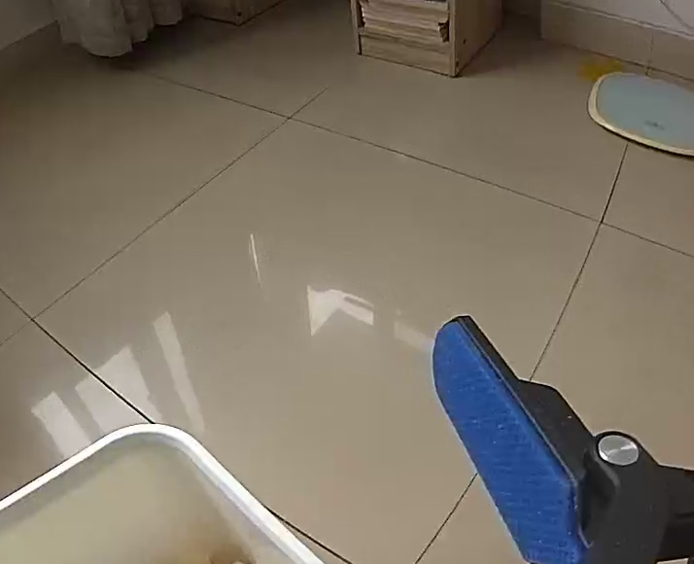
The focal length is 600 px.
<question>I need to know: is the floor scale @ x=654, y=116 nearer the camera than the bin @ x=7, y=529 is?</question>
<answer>no</answer>
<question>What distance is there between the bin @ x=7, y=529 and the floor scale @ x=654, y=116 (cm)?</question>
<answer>115.0 centimeters</answer>
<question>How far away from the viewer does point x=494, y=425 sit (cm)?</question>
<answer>9.7 centimeters</answer>
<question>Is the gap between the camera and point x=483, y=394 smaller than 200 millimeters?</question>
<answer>yes</answer>
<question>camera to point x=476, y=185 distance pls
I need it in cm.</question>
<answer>92.7 centimeters</answer>
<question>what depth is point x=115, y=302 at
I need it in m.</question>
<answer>0.785 meters</answer>
